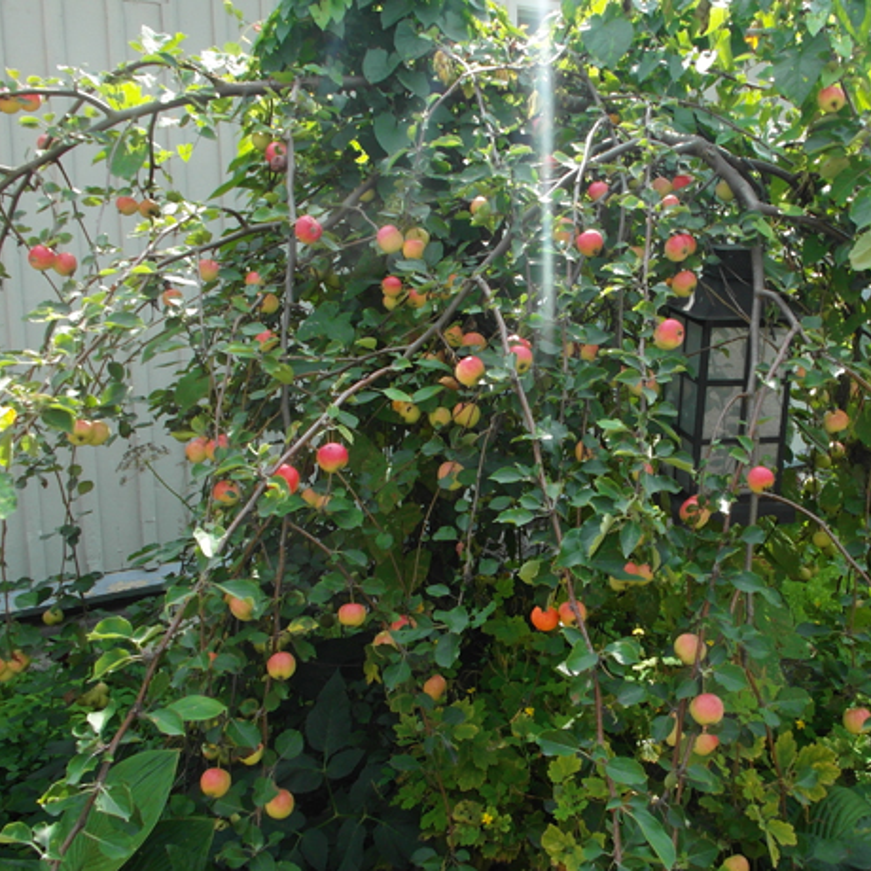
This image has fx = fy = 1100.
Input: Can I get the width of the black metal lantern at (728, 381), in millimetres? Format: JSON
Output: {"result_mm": 167}
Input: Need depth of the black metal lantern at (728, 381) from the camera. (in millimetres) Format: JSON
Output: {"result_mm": 1532}
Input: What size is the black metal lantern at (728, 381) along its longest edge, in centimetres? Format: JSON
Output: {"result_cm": 38.0}
